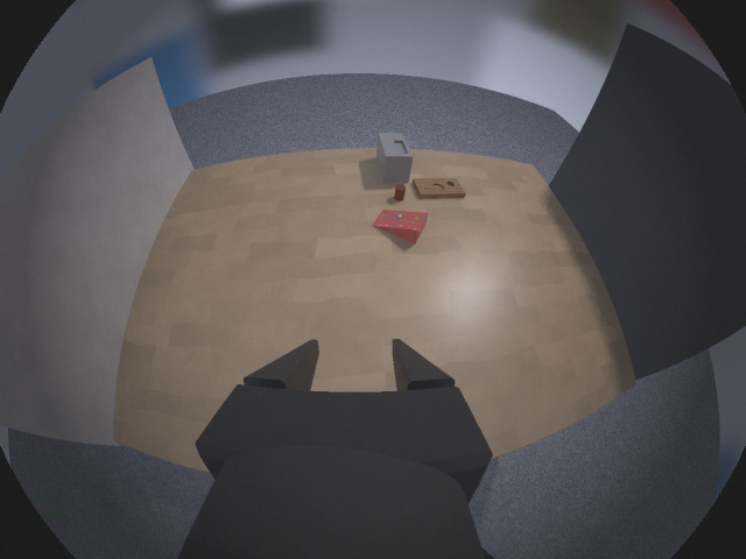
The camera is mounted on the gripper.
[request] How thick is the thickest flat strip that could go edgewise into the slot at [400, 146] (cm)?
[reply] 2.0 centimeters
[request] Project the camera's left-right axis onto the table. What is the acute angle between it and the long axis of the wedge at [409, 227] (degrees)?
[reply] 27 degrees
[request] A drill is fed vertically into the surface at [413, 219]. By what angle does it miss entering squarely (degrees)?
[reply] 23 degrees
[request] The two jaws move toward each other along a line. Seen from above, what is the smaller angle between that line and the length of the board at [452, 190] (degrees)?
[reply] 9 degrees
